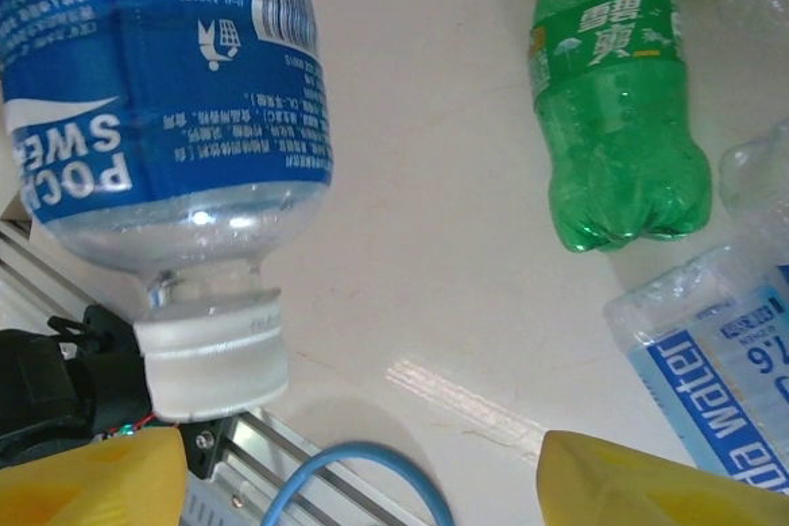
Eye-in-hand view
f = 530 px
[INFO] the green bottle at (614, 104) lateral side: right
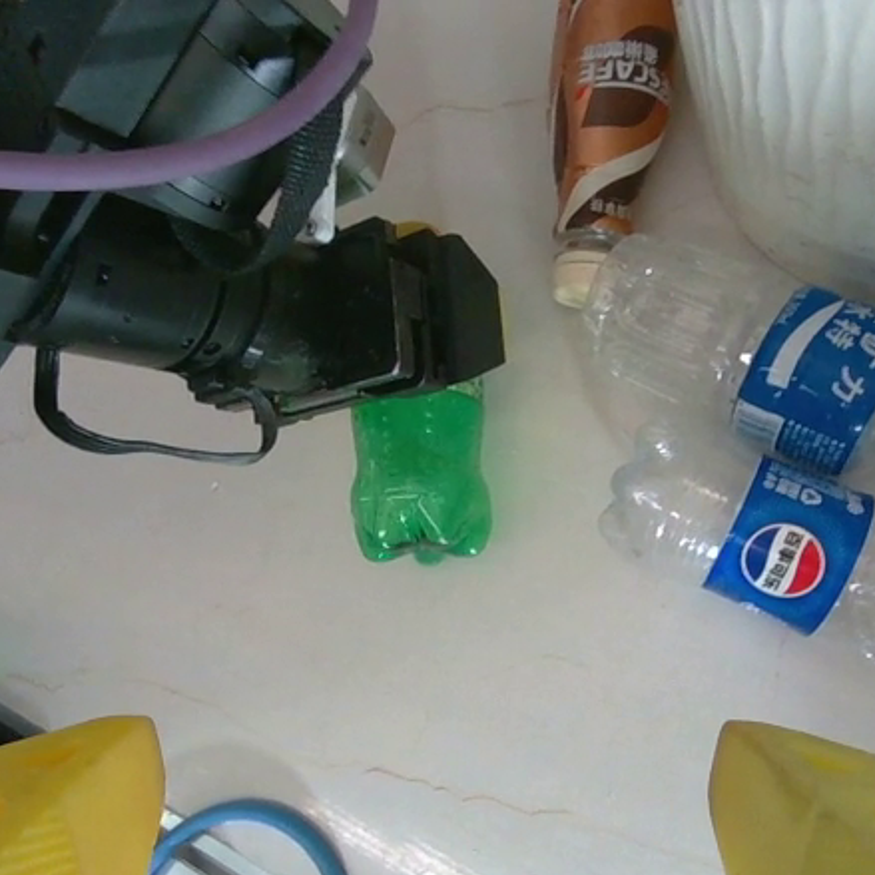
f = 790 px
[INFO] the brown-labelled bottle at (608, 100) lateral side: right
